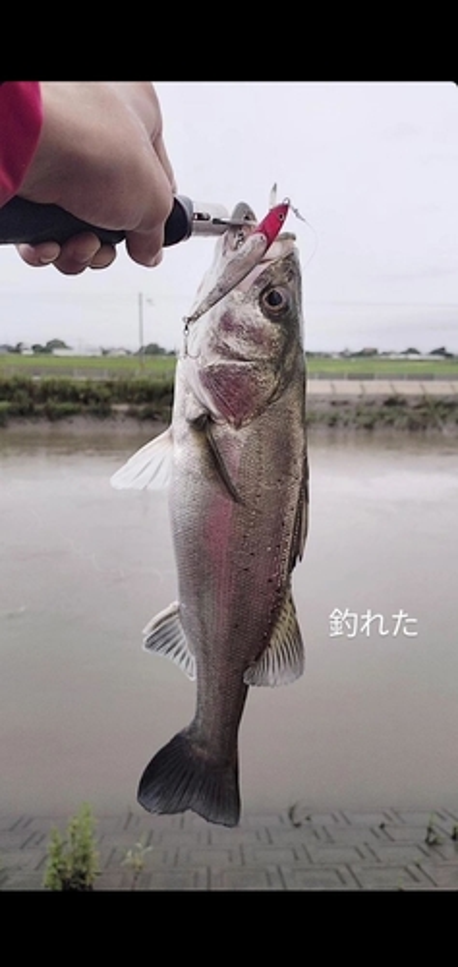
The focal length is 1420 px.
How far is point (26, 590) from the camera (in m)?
1.25
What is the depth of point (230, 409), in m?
0.87
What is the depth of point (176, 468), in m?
0.88
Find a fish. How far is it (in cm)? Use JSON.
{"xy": [229, 517], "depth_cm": 89.7}
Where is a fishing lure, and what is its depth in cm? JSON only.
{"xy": [244, 260], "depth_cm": 86.5}
